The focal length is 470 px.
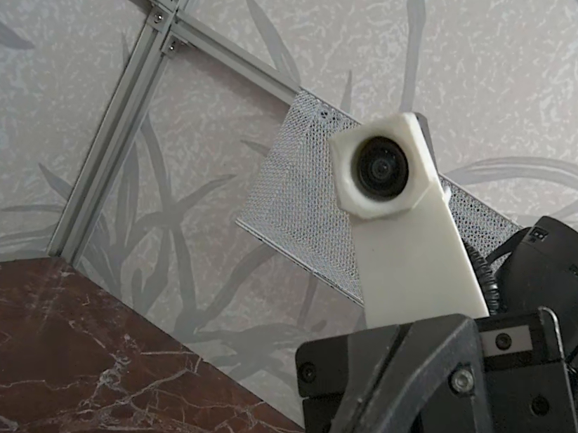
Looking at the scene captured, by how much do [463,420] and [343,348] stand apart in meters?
0.051

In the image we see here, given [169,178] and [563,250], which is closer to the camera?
[563,250]

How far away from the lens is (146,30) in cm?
76.1

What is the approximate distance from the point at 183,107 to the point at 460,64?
0.409m

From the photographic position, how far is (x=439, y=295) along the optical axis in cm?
17.1

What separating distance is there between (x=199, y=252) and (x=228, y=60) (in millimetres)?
265

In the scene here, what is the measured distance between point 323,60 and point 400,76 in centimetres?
11.3

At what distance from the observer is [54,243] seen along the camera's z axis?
800 millimetres

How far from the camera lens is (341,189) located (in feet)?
0.600

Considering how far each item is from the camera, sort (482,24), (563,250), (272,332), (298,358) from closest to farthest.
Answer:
(298,358) → (563,250) → (482,24) → (272,332)

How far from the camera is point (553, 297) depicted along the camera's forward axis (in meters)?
0.211

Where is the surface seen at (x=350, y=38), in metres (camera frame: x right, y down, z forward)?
(0.093, -0.230, 0.698)

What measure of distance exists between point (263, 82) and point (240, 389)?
405mm

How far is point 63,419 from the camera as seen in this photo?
18.62 inches

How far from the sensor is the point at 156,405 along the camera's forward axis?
1.797ft

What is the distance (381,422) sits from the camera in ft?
0.331

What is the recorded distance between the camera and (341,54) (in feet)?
2.300

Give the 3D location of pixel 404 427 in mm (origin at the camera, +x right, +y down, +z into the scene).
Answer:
(28, 48, 108)

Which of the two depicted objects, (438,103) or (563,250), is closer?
(563,250)

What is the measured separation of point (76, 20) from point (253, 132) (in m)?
0.240

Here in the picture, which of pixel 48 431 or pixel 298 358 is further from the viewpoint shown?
pixel 48 431

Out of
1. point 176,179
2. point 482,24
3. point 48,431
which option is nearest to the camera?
point 48,431

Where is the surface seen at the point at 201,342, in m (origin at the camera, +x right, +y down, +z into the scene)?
(-0.130, 0.188, 0.764)
